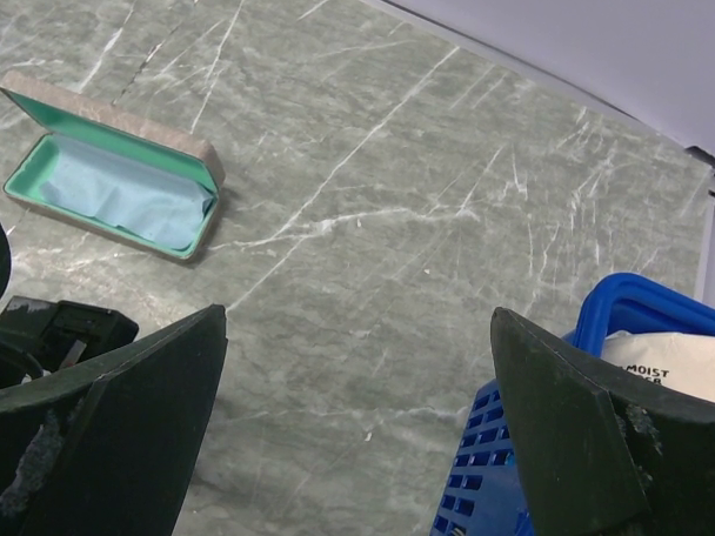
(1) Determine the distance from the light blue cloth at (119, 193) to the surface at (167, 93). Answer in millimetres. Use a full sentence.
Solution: The 3D distance between the light blue cloth at (119, 193) and the surface at (167, 93) comes to 116 mm.
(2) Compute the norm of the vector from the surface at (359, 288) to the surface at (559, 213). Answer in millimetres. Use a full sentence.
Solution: The direct distance between the surface at (359, 288) and the surface at (559, 213) works out to 225 mm.
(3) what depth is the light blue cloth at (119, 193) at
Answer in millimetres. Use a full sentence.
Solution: In this image, the depth of the light blue cloth at (119, 193) is roughly 403 mm.
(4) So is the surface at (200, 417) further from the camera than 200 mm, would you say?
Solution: no
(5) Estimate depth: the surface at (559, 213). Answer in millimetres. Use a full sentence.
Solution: Measured from the camera, the surface at (559, 213) is 467 mm away.
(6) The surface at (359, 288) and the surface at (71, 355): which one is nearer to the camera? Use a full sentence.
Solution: The surface at (359, 288) and the surface at (71, 355) differ in depth, and the closer of them is the surface at (71, 355).
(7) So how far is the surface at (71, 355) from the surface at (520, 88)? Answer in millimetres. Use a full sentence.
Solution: Measured in 3D, the distance from the surface at (71, 355) to the surface at (520, 88) is 495 mm.
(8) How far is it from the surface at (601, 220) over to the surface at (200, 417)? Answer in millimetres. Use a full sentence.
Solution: The surface at (200, 417) lies at a distance from the surface at (601, 220) of about 462 mm.
